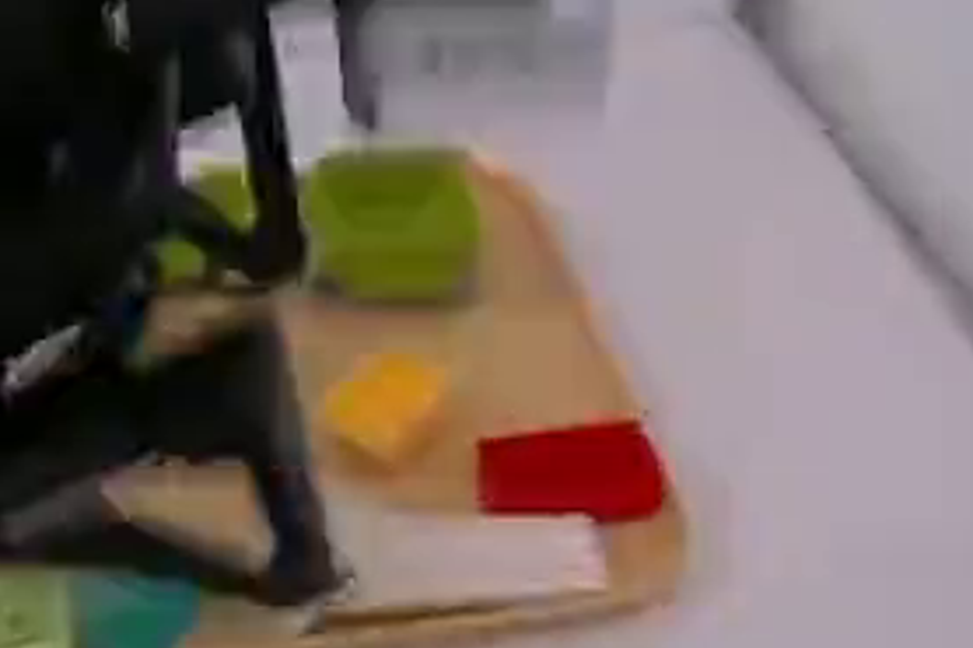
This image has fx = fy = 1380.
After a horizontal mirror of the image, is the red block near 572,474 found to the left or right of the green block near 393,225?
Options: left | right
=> left
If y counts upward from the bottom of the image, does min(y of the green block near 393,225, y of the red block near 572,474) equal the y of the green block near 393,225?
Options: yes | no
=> no
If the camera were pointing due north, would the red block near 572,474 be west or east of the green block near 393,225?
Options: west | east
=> east
